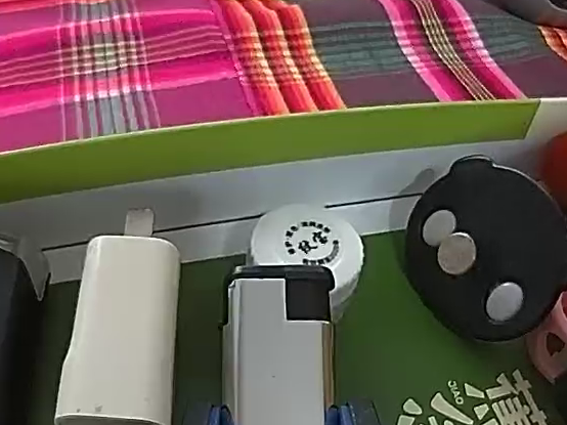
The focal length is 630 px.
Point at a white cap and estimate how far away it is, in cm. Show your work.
Location: (305, 241)
Edge pixels: (261, 218), (359, 282)
Span in pixels = √((359 − 261)² + (282 − 218)²) = 117 px
Actual span ≈ 2.7 cm
Distance = focal length × actual span ÷ span in pixels = 630 × 2.7 ÷ 117 = 14.5 cm
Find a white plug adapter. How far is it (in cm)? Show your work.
Location: (117, 360)
Edge pixels: (67, 350), (175, 355)
Span in pixels = √((175 − 67)² + (355 − 350)²) = 108 px
Actual span ≈ 1.9 cm
Distance = focal length × actual span ÷ span in pixels = 630 × 1.9 ÷ 108 = 11.1 cm
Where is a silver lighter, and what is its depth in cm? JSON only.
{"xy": [280, 380], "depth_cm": 12.1}
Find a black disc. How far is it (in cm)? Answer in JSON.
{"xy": [485, 247], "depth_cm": 14.7}
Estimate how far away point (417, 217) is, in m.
0.161
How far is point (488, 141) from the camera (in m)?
0.173
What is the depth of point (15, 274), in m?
0.130
